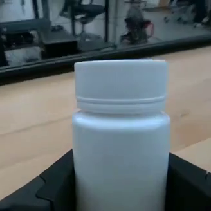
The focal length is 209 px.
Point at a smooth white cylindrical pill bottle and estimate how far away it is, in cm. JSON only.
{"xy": [121, 148], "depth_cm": 7.3}
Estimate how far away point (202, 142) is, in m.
0.189
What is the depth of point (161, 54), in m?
0.387
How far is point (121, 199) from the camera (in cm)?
7.7
